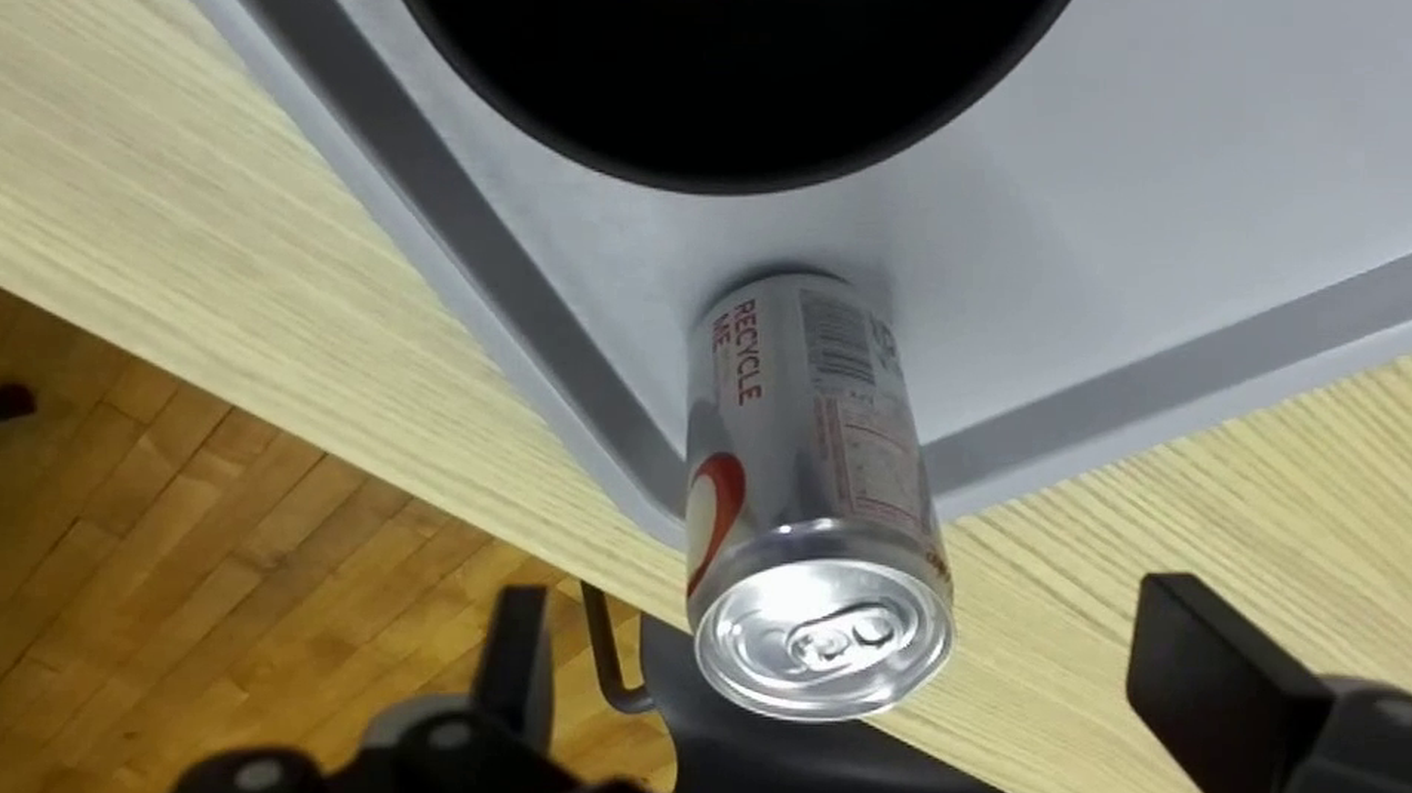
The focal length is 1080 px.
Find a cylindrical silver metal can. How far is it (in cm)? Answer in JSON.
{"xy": [816, 559], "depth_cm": 21.2}
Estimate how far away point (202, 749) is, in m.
1.737
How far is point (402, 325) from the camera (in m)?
0.302
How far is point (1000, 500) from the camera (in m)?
0.323
